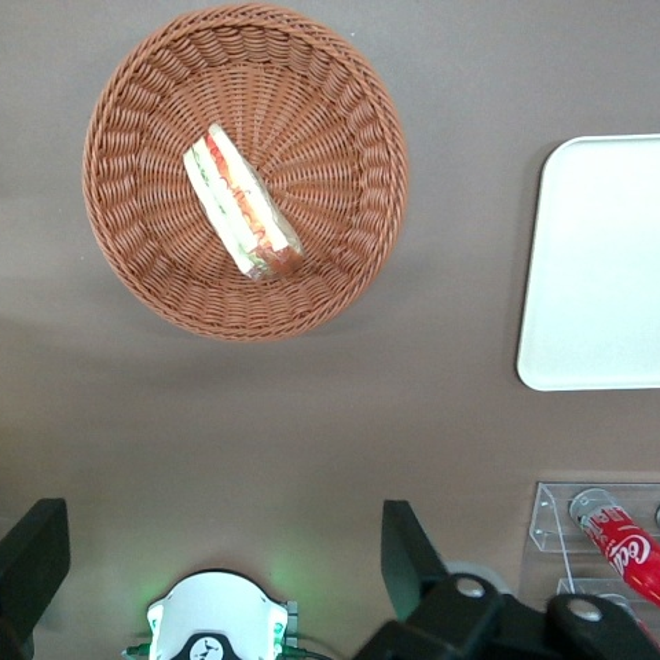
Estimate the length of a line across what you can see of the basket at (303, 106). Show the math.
Actual size ≈ 29.0 cm
Edges: (84, 172), (407, 172)
Size in the image = 407 - 84 = 323 px
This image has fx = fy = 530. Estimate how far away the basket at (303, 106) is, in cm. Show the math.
Distance from the camera = focal length * actual size / size in the image = 530 * 29.0 / 323 = 47.6 cm
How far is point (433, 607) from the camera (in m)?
0.099
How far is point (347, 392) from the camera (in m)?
0.612
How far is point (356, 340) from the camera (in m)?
0.590
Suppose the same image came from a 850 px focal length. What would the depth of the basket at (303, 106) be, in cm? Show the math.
Distance from the camera = focal length * actual size / size in the image = 850 * 29.0 / 323 = 76.3 cm
